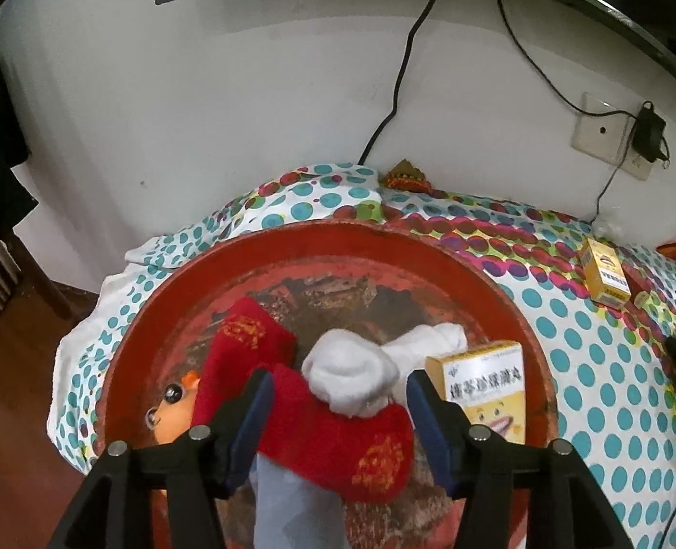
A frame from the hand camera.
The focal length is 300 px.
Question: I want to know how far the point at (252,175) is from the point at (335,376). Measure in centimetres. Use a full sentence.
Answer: distance from the point at (252,175) to the point at (335,376) is roughly 40.8 centimetres

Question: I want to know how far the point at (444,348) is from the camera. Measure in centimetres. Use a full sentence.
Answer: Looking through the camera, the point at (444,348) is about 17.0 centimetres away.

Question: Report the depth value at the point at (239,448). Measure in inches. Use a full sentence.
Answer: From the viewpoint of this photo, the point at (239,448) is 2.7 inches away.

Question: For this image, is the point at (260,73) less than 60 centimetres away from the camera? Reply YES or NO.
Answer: YES

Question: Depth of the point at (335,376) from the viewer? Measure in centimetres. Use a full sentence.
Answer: Along the camera's viewing axis, the point at (335,376) is 12.7 centimetres out.

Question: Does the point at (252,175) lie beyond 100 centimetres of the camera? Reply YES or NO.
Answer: NO

